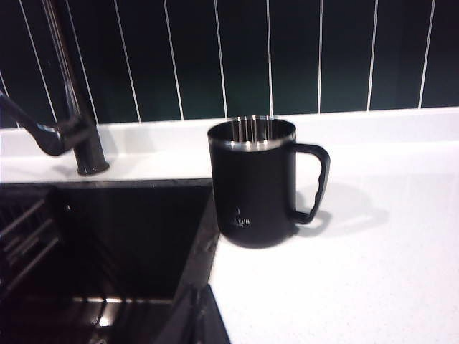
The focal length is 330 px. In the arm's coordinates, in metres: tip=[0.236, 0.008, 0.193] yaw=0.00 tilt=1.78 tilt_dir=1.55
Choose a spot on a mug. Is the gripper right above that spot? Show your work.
Mug: pixel (254, 150)
Going straight down, the gripper lands: below the picture
Offset right in the picture ≈ 0.022 m
Offset up in the picture ≈ 0.194 m
Picture right, in the arm's axes = (cos(yaw), sin(yaw)) = (cos(0.00), sin(0.00)) = (1.000, 0.000)
Picture up, in the arm's axes = (-sin(yaw), cos(yaw)) = (0.000, 1.000)
Move = offset right * picture right + offset up * picture up = 0.022 * (1.000, 0.000) + 0.194 * (0.000, 1.000) = (0.022, 0.194) m
New position = tip + move = (0.236, 0.008) + (0.022, 0.194) = (0.258, 0.202) m
Length of the move = sqrt(0.022^2 + 0.194^2) = 0.195 m
Lined up (within 0.02 m)? 0.195 >= 0.02, so no
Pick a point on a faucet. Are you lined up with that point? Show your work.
Faucet: pixel (75, 132)
Going straight down, the gripper lands: below the picture
Offset right in the picture ≈ -0.229 m
Offset up in the picture ≈ 0.382 m
Picture right, in the arm's axes = (cos(yaw), sin(yaw)) = (cos(0.00), sin(0.00)) = (1.000, 0.000)
Picture up, in the arm's axes = (-sin(yaw), cos(yaw)) = (0.000, 1.000)
Move = offset right * picture right + offset up * picture up = -0.229 * (1.000, 0.000) + 0.382 * (0.000, 1.000) = (-0.229, 0.382) m
New position = tip + move = (0.236, 0.008) + (-0.229, 0.382) = (0.007, 0.390) m
Length of the move = sqrt((-0.229)^2 + 0.382^2) = 0.445 m
Lined up (within 0.02 m)? 0.445 >= 0.02, so no
